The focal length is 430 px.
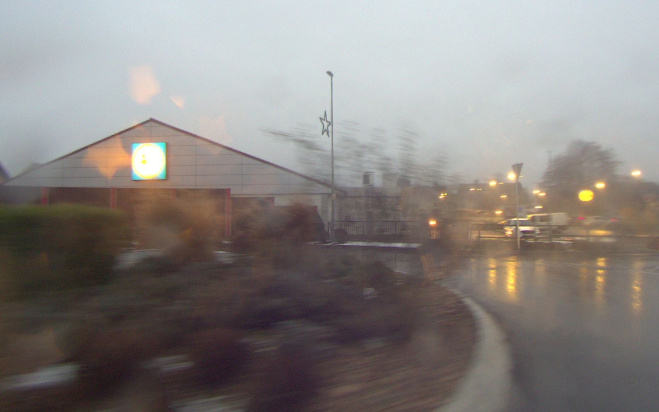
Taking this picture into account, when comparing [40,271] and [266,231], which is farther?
[266,231]

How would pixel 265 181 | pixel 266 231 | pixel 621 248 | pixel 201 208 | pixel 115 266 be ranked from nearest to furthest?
1. pixel 115 266
2. pixel 201 208
3. pixel 266 231
4. pixel 621 248
5. pixel 265 181

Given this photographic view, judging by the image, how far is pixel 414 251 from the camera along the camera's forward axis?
3.90m

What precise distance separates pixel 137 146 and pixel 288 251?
26784 mm

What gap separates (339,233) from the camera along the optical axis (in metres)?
4.62

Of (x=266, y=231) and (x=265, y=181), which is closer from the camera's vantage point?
(x=266, y=231)

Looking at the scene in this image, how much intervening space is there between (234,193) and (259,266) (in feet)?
77.8

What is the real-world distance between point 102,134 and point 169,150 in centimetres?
492

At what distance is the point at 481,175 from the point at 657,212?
455 inches

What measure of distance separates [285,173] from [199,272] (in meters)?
23.1

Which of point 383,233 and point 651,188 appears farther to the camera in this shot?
point 651,188

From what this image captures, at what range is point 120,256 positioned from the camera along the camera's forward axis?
232 inches

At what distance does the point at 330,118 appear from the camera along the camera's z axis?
72.4ft

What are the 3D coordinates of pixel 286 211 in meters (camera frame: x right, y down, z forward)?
(-0.84, 0.10, 8.56)

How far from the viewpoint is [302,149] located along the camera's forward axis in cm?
452

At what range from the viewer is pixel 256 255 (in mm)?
7123

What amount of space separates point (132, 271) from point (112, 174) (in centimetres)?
2839

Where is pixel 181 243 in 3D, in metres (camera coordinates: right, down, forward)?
(-2.30, 0.57, 6.92)

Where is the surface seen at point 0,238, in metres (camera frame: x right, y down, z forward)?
(-3.41, 0.33, 4.72)

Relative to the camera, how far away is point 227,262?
751cm

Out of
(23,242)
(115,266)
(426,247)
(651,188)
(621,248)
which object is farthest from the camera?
(621,248)

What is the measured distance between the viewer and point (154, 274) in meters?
6.56

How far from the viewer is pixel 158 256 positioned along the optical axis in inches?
265
